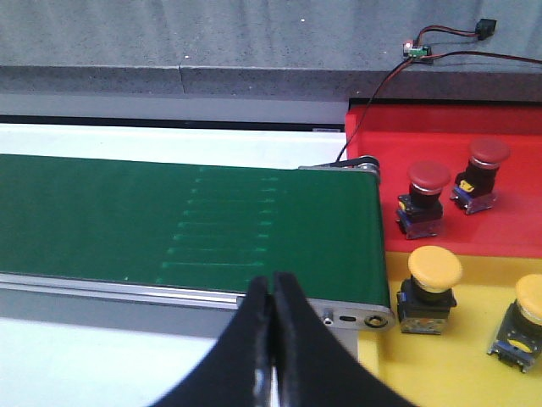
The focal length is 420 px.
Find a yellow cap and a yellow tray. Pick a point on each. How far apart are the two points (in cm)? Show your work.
Yellow cap: pixel (435, 267), depth ~ 31.1 cm
Yellow tray: pixel (446, 369), depth ~ 33.1 cm
Gap in the image plane ~ 8.5 cm
Depth gap = 33.1 - 31.1 = 2.0 cm
Straight-line distance = sqrt(gap in the image plane**2 + depth gap**2) = sqrt(8.5**2 + 2.0**2) = 8.7 cm
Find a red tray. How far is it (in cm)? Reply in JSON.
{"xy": [401, 135], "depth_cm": 57.0}
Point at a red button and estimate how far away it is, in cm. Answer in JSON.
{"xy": [488, 150], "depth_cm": 41.1}
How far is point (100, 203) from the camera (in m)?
0.39
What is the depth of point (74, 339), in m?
0.37
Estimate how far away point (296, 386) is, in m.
0.07
